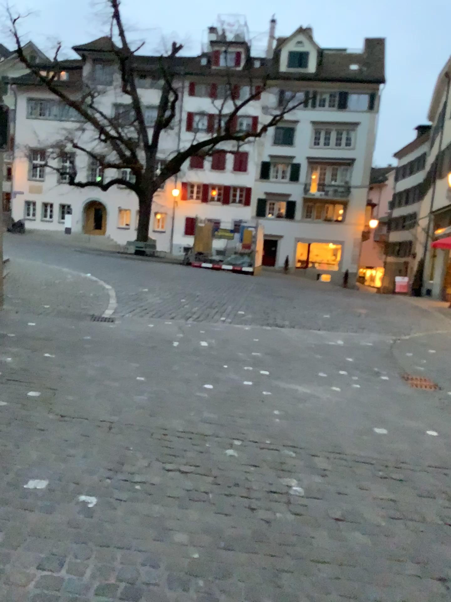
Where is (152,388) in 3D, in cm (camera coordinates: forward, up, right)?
(450, -85, -66)

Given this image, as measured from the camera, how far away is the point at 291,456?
338cm

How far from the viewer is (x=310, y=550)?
2299mm

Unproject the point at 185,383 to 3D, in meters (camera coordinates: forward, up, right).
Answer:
(4.76, -0.86, -0.38)

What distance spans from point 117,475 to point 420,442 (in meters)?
2.50

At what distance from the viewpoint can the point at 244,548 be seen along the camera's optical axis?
7.40 feet

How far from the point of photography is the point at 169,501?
8.45 ft

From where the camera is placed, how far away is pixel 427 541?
2.51 metres

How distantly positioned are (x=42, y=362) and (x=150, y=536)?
9.76ft

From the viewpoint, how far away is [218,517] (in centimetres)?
248

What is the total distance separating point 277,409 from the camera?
4.37 m

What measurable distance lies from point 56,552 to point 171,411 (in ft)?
6.33

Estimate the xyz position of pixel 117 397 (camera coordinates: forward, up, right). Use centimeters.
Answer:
(412, -86, -89)

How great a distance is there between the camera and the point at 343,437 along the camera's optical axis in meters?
3.87

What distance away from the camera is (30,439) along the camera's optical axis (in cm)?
312

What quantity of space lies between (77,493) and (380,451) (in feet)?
7.33
